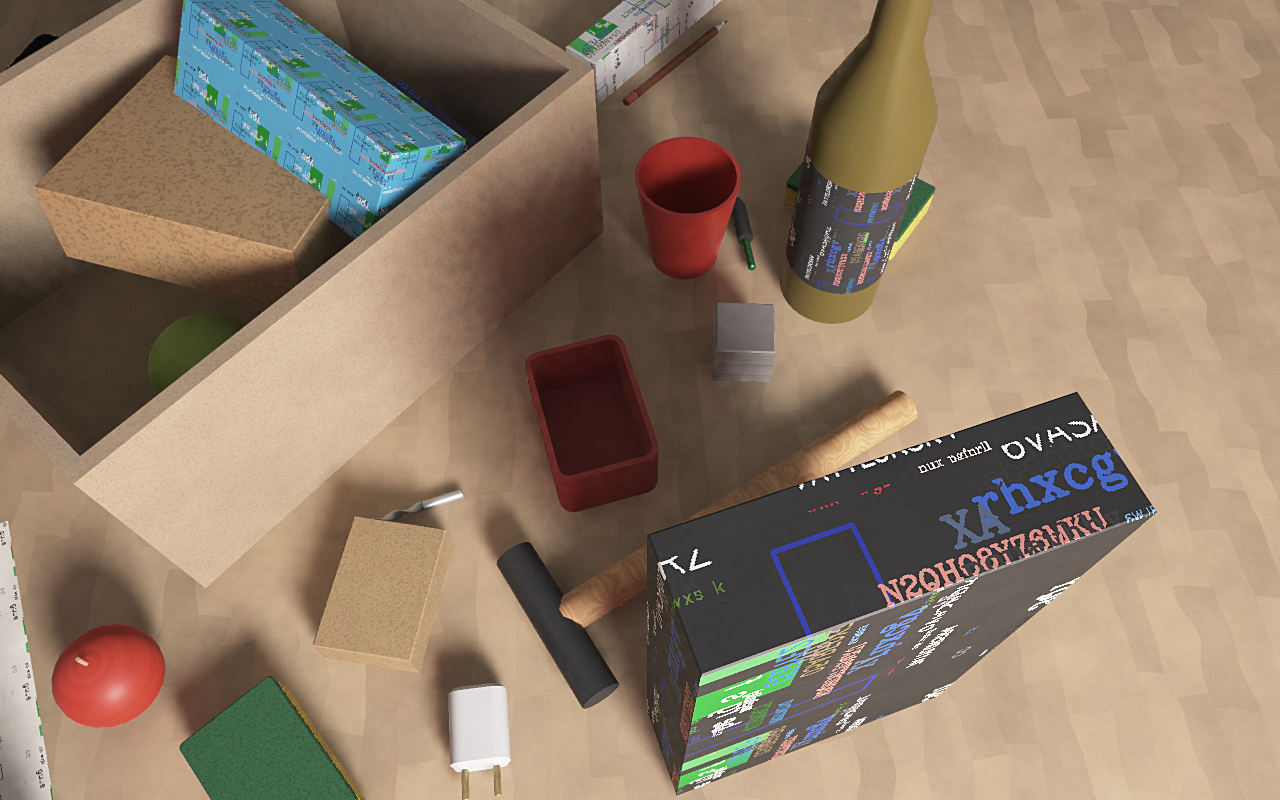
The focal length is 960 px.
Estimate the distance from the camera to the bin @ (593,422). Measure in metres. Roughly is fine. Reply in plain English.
It's 0.70 m away.
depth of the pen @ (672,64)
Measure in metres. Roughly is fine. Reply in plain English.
Estimated at 0.88 m.
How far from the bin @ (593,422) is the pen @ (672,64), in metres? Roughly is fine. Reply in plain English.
approx 0.37 m
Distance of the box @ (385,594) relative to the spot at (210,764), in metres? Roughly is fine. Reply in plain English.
Around 0.14 m.
